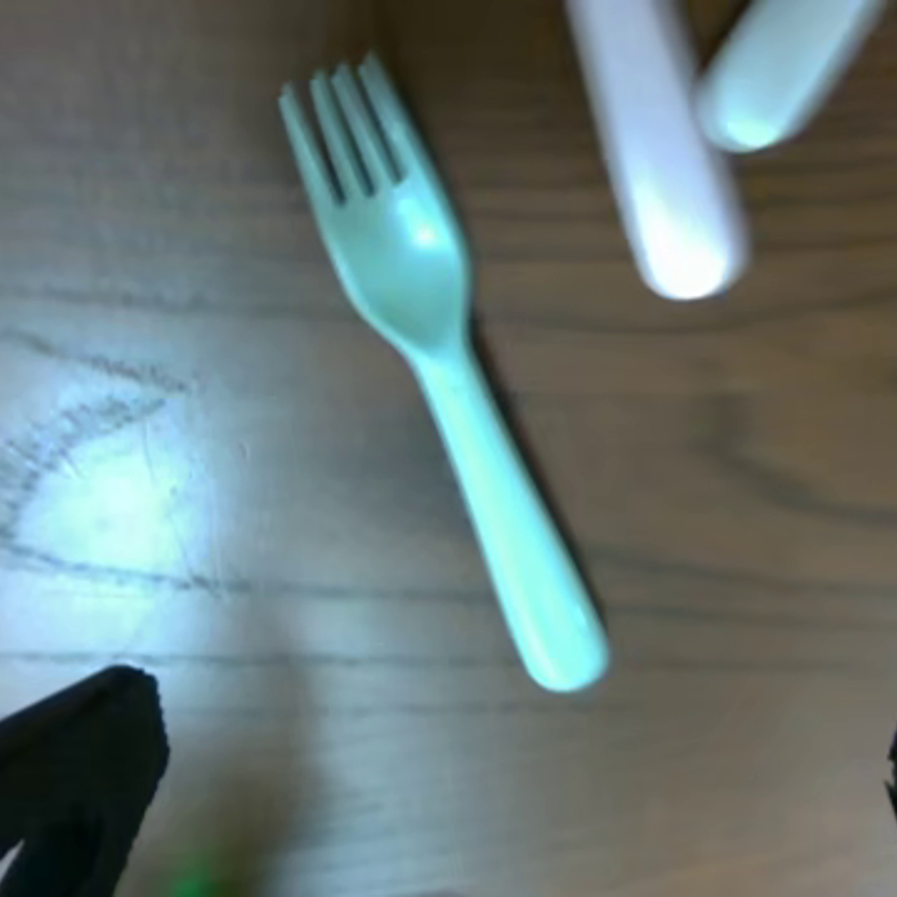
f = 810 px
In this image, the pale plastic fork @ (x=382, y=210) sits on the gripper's left.
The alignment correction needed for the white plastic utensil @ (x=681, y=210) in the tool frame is 3.4 cm to the right and 4.5 cm up.
